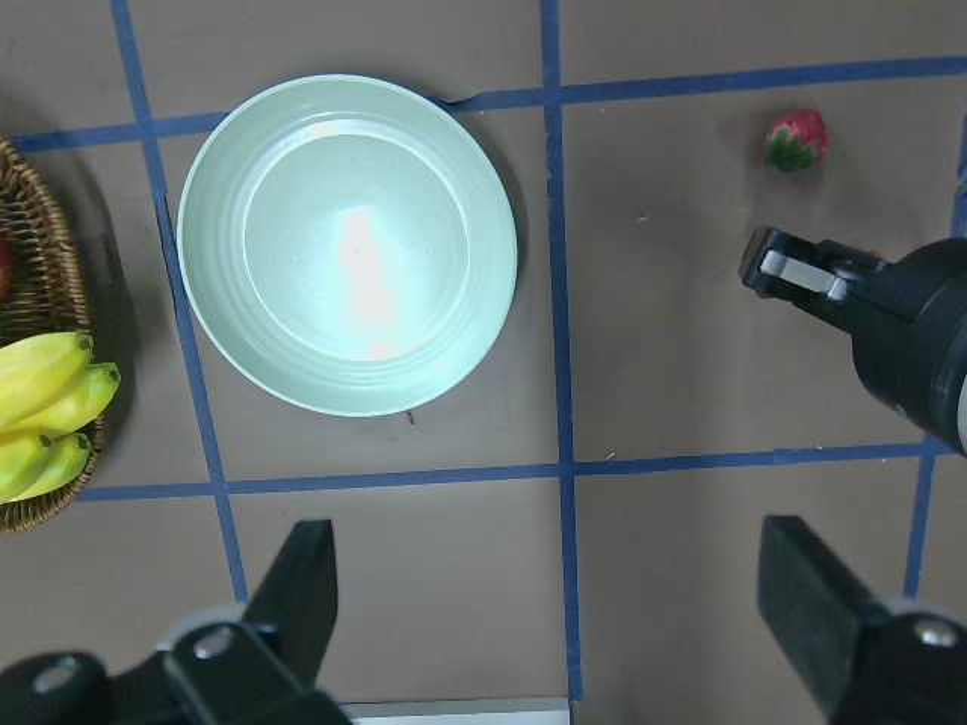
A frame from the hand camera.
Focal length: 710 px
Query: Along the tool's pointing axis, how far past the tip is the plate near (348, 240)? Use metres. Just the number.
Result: 0.280
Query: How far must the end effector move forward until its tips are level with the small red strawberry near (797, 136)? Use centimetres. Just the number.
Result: 25.1
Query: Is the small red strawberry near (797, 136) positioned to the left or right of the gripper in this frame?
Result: right
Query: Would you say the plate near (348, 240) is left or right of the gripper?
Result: left
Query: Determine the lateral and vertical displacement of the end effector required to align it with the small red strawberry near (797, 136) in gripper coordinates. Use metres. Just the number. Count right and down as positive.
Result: [0.145, -0.110]
